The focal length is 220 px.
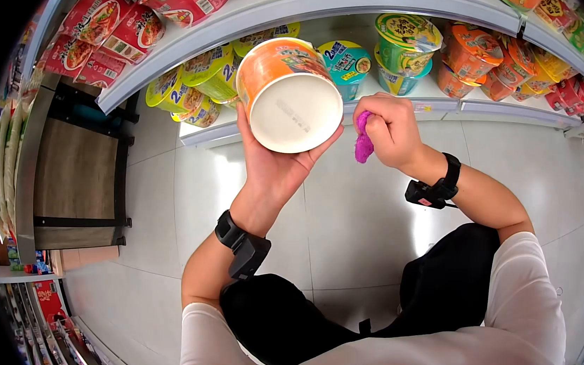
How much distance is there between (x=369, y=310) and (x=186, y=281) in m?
0.578

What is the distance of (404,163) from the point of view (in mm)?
245

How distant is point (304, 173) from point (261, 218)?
0.082 meters

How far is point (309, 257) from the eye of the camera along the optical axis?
0.664 m

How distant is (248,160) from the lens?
0.267m

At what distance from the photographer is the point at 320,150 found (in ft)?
0.920

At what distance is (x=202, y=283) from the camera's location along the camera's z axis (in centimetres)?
28.2

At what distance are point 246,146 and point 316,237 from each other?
47.1 cm

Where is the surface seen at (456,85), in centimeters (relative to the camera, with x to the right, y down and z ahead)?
(40.4, -25.2, 38.2)

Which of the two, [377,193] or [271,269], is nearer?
[377,193]

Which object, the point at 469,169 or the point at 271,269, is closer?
the point at 469,169

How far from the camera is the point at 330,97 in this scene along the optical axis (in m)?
0.228

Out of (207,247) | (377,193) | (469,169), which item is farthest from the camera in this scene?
(377,193)

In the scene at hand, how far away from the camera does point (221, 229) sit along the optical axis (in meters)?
0.276

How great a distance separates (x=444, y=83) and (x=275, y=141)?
487 millimetres

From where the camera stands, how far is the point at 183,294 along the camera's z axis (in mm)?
284

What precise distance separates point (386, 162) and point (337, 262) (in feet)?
1.545

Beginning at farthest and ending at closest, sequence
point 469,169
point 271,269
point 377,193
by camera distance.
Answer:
point 271,269, point 377,193, point 469,169

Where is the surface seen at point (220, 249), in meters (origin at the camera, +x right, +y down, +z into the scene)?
(-0.103, 0.094, 0.285)

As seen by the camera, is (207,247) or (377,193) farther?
(377,193)

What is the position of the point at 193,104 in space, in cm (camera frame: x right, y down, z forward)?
(-26.3, -20.8, 50.4)

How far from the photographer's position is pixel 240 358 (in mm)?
204

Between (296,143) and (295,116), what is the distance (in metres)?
0.036
